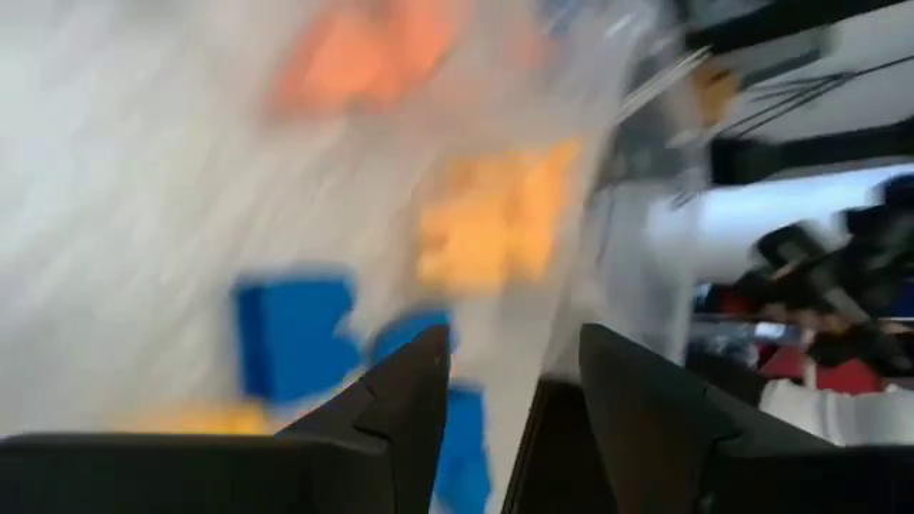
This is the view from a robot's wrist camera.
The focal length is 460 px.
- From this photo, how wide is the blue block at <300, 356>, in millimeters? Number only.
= 51
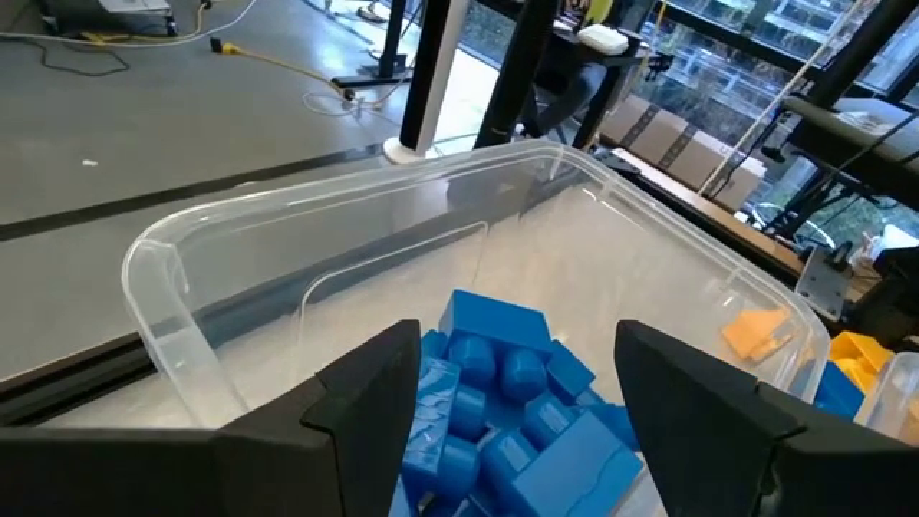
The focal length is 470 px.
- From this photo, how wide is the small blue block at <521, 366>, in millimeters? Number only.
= 27
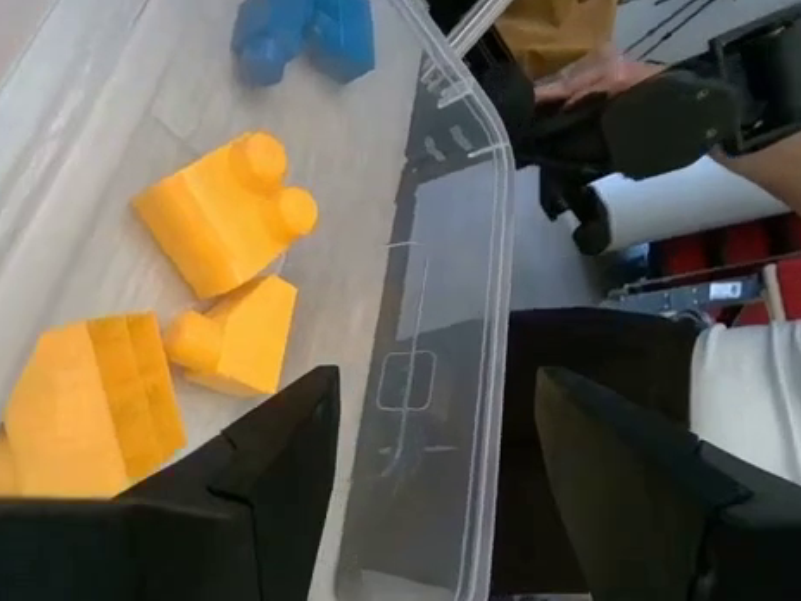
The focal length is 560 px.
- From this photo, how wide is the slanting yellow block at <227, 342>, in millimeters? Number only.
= 60
